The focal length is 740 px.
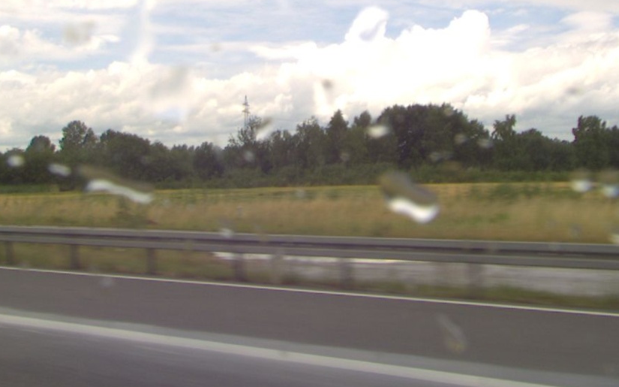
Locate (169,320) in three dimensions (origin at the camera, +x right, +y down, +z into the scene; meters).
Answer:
(-1.58, 1.37, 8.17)

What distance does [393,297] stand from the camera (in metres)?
10.0

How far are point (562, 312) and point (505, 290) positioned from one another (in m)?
1.93

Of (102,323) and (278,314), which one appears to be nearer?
(102,323)

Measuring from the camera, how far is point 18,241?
16020mm

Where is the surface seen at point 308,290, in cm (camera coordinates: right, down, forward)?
(-3, 134, 1067)

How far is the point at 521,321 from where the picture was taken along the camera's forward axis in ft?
26.8

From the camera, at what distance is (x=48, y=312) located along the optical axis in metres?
8.58

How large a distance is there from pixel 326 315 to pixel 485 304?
7.41 ft

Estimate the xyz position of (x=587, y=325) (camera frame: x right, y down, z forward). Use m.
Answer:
(2.92, 1.33, 8.03)

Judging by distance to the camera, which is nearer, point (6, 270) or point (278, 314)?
point (278, 314)

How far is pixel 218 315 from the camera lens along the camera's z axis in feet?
28.0

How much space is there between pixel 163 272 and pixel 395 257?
4.54 m

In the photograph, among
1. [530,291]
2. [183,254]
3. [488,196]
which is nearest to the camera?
[530,291]

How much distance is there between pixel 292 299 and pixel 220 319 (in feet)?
5.72

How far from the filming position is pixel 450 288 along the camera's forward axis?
11135 mm

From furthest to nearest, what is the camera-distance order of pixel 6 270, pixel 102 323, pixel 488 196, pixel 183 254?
pixel 488 196 → pixel 183 254 → pixel 6 270 → pixel 102 323

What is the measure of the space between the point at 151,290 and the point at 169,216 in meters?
20.9

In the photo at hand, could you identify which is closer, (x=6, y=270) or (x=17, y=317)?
(x=17, y=317)

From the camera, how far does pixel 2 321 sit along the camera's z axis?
7.92 metres

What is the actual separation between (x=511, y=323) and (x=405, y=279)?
13.6ft

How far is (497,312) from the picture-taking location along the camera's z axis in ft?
29.4

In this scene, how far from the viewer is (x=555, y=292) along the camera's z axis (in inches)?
426
